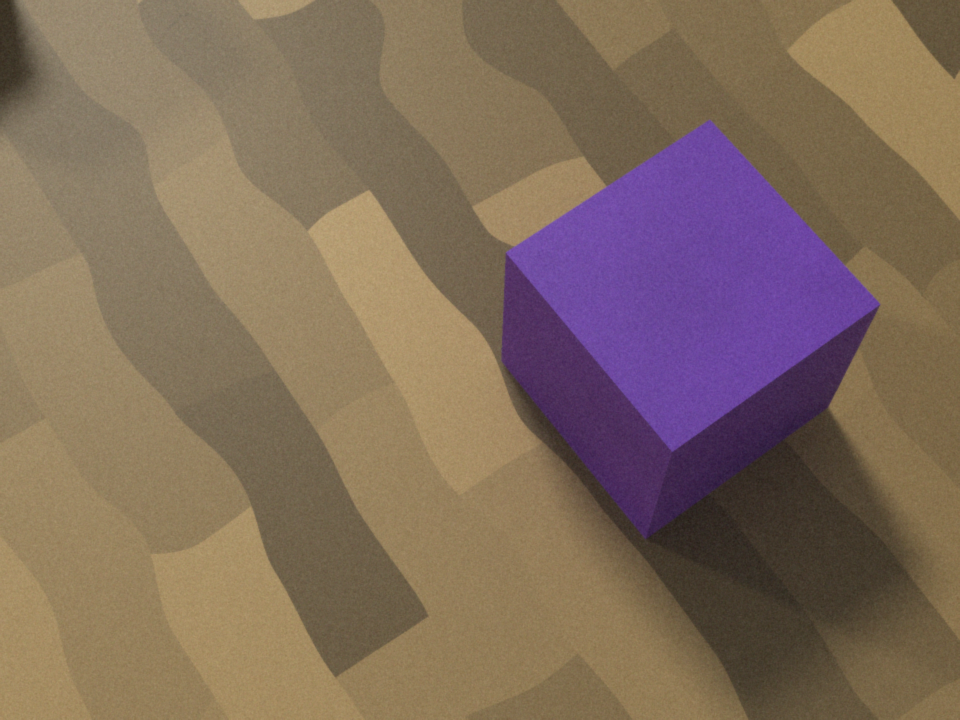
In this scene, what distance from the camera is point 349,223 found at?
0.361m

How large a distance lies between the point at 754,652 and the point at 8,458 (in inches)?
6.04

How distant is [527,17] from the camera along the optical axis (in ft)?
1.257

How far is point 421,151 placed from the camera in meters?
0.368

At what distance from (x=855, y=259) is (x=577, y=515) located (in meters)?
0.084

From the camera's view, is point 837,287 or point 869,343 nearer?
point 837,287

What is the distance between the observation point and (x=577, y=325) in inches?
11.72

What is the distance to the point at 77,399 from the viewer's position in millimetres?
343

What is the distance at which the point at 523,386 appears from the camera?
1.129ft

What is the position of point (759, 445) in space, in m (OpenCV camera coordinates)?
(0.055, 0.017, 0.330)

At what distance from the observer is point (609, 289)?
30.1 centimetres

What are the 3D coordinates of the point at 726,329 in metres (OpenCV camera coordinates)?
(0.044, -0.005, 0.298)

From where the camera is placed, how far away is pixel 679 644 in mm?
323

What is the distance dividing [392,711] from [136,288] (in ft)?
0.347

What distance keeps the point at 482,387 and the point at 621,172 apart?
0.060 metres
